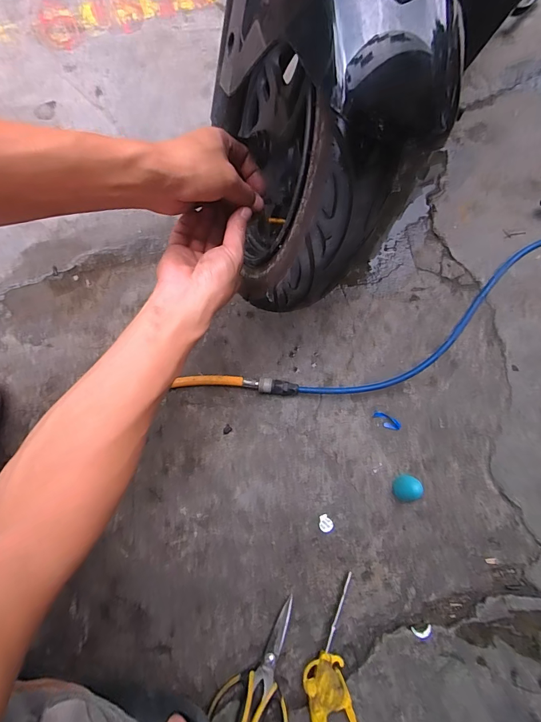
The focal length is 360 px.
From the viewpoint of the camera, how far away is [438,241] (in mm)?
736

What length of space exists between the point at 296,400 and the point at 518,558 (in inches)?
16.71

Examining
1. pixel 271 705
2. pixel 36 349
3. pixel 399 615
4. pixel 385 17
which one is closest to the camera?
pixel 385 17

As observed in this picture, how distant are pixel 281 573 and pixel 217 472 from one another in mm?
172

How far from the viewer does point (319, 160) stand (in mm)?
316

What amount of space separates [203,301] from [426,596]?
1.765 ft

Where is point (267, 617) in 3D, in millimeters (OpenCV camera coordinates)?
(-4, 357, 501)

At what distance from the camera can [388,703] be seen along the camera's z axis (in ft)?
1.587

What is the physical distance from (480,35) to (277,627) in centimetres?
80.0

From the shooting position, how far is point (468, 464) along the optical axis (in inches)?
23.48

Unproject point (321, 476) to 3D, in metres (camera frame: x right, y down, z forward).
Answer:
(0.081, 0.184, 0.573)

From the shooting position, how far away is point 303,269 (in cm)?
36.8

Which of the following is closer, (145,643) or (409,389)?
(145,643)

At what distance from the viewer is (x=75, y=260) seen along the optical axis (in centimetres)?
66.6

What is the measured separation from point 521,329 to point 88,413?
738 mm

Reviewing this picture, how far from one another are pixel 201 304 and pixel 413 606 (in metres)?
0.536

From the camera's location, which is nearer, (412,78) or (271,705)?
(412,78)

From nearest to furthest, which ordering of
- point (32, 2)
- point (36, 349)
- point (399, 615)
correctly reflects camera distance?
point (399, 615)
point (36, 349)
point (32, 2)

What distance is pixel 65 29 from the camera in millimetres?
841

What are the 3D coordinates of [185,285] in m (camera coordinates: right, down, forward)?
(-0.083, -0.074, 0.351)

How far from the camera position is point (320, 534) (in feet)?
1.788

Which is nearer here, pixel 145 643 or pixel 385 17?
pixel 385 17

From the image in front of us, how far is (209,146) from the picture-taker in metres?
0.335
